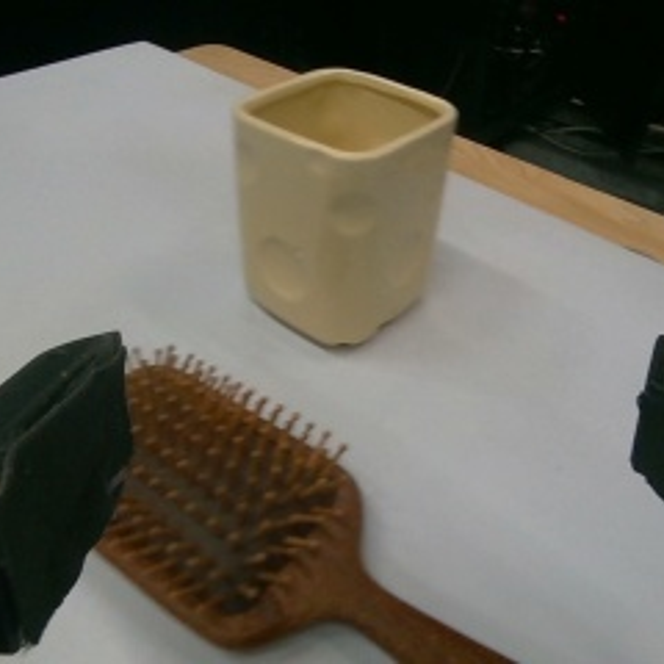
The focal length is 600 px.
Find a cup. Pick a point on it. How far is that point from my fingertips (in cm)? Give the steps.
Where the fingertips would meet: pixel (367, 366), depth ≈ 11.2 cm
Cup: pixel (344, 134), depth ≈ 31.9 cm
Ahead = object depth - fingertip depth = 31.9 - 11.2 = 20.7 cm
Right of the fingertips ≈ 0.4 cm
Down from the fingertips ≈ -11.1 cm
Straight-line distance = √(ahead² + right² + down²) = √(20.7² + 0.4² + (-11.1)²) = 23.5 cm
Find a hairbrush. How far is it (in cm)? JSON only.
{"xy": [233, 532], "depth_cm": 20.5}
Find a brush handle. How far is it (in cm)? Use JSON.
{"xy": [372, 615], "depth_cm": 19.8}
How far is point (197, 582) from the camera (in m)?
0.20
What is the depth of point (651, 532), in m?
0.24
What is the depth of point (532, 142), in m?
1.85
